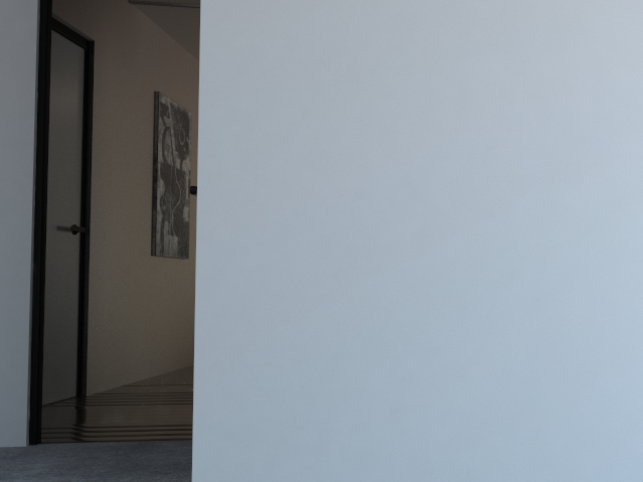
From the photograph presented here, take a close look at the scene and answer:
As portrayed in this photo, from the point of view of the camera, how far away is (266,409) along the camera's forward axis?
91.0 inches

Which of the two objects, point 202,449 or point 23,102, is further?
point 23,102

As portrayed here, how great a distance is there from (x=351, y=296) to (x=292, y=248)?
196 millimetres

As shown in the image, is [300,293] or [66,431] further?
[66,431]

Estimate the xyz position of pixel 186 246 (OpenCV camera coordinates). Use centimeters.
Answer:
(-103, 4, 723)

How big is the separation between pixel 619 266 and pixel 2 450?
262cm

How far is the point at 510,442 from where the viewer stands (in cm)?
221

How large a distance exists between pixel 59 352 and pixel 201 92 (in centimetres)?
325

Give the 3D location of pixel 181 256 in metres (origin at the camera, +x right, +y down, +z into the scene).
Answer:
(-1.05, 0.12, 7.11)

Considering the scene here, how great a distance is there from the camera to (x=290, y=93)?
2.34m

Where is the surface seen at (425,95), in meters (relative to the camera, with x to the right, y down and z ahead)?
(0.27, -0.38, 2.29)

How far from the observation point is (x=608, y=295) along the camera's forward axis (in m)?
2.19

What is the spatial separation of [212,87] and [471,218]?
747mm

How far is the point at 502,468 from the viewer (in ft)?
7.26

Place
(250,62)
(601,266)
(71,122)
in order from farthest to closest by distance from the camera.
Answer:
(71,122) > (250,62) > (601,266)

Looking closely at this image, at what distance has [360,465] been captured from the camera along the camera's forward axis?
227 centimetres

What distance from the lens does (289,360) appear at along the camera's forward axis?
2.31 metres

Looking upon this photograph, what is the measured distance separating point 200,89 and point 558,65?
3.05 ft

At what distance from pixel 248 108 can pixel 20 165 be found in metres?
1.81

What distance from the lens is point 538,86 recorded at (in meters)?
2.25

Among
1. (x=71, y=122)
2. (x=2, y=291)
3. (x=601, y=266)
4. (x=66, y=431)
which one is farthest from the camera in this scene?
(x=71, y=122)

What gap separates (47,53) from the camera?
3.93m

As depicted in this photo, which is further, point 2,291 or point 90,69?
point 90,69
